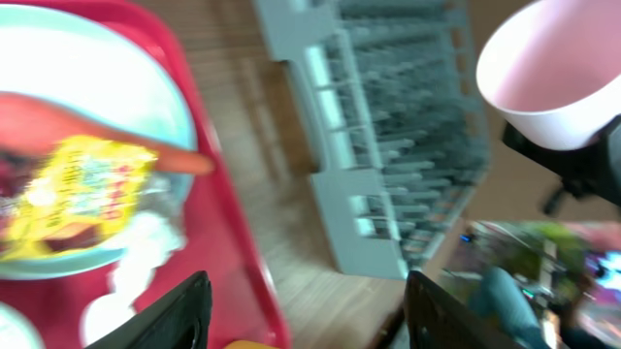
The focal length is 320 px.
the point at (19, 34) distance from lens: 8 in
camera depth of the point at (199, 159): 11 in
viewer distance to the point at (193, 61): 13 in
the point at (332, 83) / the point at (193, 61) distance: 6 in
